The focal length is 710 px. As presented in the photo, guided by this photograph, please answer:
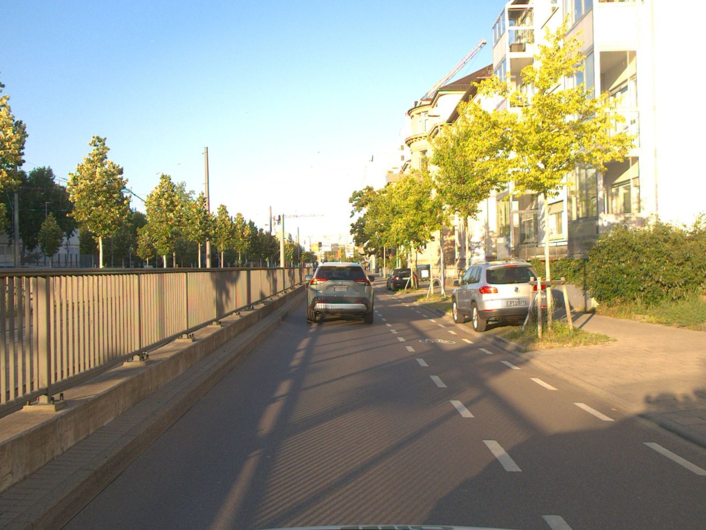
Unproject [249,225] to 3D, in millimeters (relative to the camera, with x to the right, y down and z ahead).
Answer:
(-11345, -4077, 78519)

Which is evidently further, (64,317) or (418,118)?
(418,118)

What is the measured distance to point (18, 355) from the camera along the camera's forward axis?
483 cm

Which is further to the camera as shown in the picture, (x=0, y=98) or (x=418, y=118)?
(x=418, y=118)

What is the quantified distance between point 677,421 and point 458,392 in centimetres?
265

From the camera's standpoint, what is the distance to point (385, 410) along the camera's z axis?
7.71 m

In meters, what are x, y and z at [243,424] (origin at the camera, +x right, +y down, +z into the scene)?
(-1.07, 1.48, 6.97)

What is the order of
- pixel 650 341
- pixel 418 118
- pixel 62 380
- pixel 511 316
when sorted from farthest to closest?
pixel 418 118, pixel 511 316, pixel 650 341, pixel 62 380

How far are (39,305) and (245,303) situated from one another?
11322 millimetres

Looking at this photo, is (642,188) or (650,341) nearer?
(650,341)

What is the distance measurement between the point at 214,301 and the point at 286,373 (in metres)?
2.71

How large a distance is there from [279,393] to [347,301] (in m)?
10.0

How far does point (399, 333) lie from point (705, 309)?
6.79m

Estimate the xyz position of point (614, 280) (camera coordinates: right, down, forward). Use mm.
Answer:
(7033, 393, 19056)

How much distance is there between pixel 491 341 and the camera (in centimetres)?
1576

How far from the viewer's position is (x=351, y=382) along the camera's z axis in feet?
32.0

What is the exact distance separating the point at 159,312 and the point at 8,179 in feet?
39.6

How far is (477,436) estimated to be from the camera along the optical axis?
656 cm

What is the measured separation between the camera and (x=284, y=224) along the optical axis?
28722 mm

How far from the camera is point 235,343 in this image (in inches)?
510

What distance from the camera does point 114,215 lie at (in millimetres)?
27757

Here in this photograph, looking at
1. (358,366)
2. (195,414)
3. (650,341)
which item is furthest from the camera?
(650,341)

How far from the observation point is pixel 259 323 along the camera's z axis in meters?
17.4
